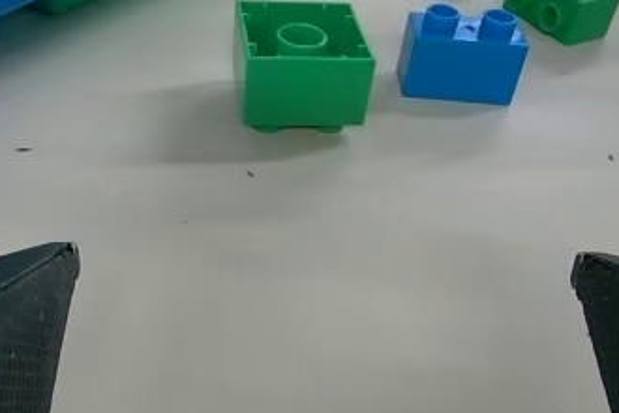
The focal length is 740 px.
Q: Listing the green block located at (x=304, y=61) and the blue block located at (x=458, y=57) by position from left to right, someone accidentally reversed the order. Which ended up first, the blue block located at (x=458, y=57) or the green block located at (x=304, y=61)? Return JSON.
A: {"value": "the blue block"}
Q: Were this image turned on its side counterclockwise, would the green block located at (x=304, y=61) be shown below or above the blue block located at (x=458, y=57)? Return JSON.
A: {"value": "below"}
